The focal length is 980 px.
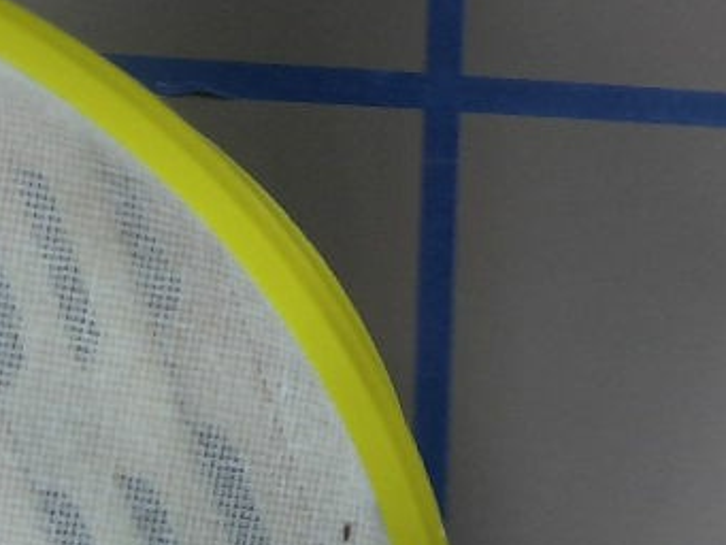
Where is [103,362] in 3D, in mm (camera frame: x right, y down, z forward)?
(-43, 15, 165)

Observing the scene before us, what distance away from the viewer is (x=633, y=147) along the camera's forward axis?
27.3 cm

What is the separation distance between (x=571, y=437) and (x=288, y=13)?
140 millimetres

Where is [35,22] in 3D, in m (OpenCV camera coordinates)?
(-0.043, -0.033, 0.128)

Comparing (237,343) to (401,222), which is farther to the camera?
(401,222)

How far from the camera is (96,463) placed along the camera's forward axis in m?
0.166

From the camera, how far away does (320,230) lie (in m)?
0.267

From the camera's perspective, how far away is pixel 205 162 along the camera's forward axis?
5.04 inches

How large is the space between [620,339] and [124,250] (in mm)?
161

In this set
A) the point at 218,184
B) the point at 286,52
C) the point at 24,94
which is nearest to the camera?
the point at 218,184

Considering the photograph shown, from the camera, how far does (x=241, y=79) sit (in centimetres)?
26.4

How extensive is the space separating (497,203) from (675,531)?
0.352 ft

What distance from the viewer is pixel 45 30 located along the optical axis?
0.419ft

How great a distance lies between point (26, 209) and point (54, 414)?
0.114 ft

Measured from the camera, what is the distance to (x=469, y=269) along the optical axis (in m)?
0.271

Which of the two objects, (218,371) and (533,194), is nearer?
(218,371)

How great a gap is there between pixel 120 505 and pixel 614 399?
156 mm

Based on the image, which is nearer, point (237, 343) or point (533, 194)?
point (237, 343)

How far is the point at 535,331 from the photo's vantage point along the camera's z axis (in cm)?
27.3

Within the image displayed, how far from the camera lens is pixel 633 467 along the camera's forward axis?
10.94 inches

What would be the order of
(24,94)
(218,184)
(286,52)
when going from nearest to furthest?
(218,184) < (24,94) < (286,52)

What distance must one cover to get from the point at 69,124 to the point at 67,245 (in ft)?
0.066

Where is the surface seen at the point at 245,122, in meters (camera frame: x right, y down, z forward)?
(-0.031, -0.040, 0.265)
